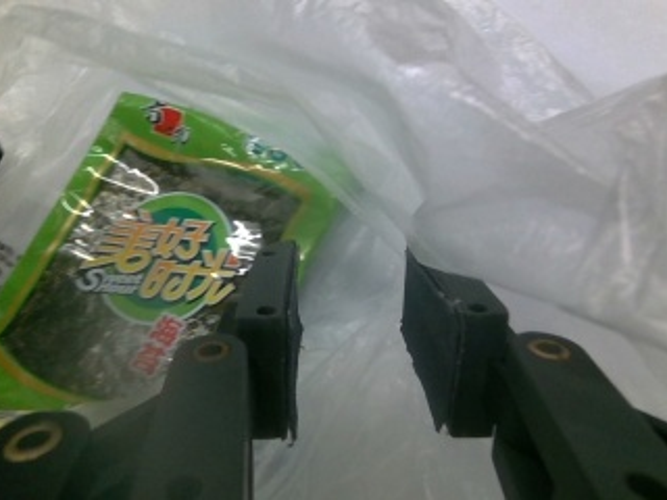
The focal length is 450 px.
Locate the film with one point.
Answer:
[515, 178]

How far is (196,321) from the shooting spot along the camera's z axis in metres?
0.15

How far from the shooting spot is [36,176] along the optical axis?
200 millimetres

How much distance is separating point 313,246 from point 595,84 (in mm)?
134

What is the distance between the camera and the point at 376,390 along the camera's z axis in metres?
0.16

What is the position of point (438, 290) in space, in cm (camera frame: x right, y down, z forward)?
(1.9, 0.7, 8.3)

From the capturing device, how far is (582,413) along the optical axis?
0.188 feet

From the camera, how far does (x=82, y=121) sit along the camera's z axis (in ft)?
0.68

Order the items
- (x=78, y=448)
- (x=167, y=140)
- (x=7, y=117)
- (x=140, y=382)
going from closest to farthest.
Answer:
1. (x=78, y=448)
2. (x=140, y=382)
3. (x=167, y=140)
4. (x=7, y=117)

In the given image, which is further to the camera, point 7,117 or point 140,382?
point 7,117

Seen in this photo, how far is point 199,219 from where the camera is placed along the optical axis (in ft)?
0.54

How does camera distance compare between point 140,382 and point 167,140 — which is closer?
point 140,382

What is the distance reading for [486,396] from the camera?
0.08 metres

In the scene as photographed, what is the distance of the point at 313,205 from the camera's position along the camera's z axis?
0.16 metres

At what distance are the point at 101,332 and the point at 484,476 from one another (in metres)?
0.13

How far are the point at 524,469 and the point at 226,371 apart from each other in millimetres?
45

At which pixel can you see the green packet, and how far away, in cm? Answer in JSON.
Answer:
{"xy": [142, 282], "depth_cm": 15.7}

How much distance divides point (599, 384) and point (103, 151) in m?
0.18

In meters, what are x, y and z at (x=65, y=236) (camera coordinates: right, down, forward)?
(-0.101, -0.005, 0.165)
